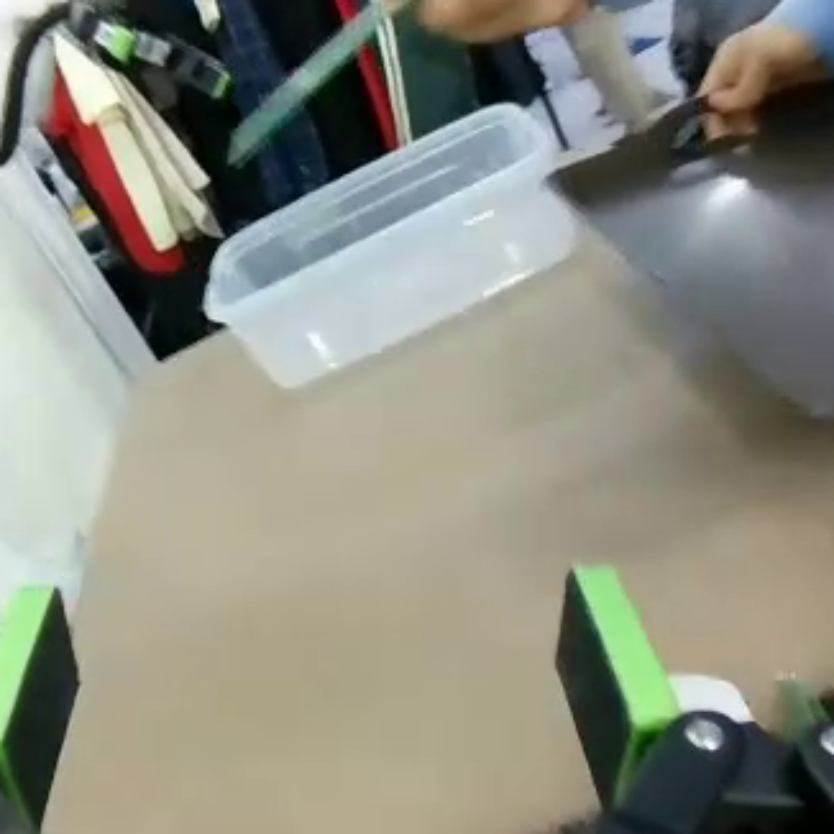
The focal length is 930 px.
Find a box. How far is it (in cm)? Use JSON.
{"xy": [390, 241], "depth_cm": 72.4}
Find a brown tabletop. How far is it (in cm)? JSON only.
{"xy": [454, 518], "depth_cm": 55.2}
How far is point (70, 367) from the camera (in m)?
2.04
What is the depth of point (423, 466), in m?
0.62
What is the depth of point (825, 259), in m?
0.45
